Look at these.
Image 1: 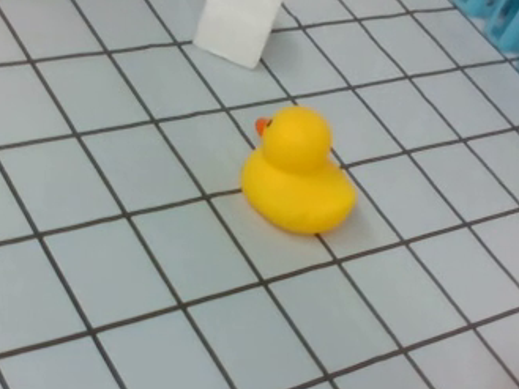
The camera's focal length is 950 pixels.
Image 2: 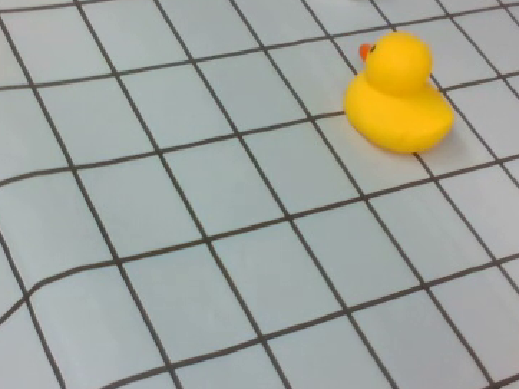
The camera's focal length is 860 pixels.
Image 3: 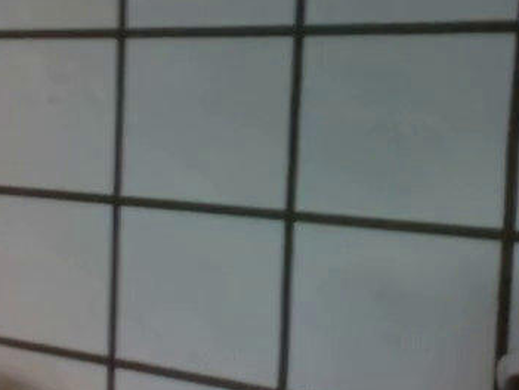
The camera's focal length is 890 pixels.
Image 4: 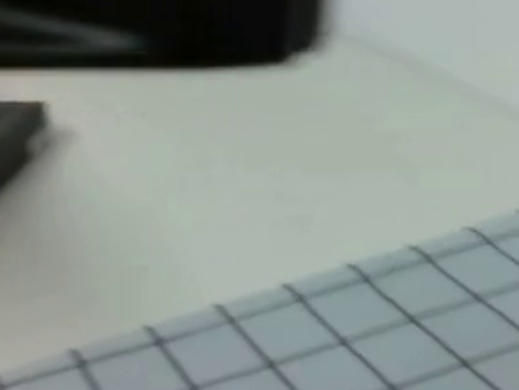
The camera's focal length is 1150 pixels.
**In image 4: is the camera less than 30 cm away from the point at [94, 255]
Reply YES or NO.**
NO

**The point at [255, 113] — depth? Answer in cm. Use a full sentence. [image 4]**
The z-distance from the camera to the point at [255, 113] is 84.9 cm.

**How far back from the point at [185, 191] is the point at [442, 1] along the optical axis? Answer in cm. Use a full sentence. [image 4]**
The point at [442, 1] is farther from the camera than the point at [185, 191] by 12.3 cm.

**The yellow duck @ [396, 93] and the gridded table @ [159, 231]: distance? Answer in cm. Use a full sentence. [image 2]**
The direct distance between the yellow duck @ [396, 93] and the gridded table @ [159, 231] works out to 13.0 cm.

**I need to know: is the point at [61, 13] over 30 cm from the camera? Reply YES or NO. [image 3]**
NO

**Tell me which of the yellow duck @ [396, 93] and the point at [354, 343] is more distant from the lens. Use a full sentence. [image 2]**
Looking at the yellow duck @ [396, 93] and the point at [354, 343], the one further back is the yellow duck @ [396, 93].

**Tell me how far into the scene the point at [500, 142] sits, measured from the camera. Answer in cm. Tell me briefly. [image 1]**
The point at [500, 142] is at a depth of 51.7 cm.

